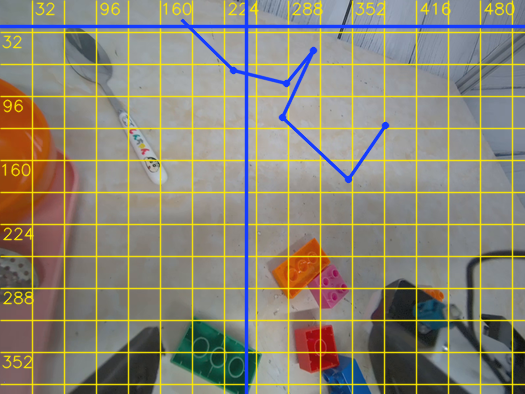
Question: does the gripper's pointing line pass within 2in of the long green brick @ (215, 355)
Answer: no

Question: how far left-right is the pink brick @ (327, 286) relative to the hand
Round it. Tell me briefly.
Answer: Looks like 3in to the right.

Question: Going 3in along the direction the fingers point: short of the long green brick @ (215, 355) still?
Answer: no

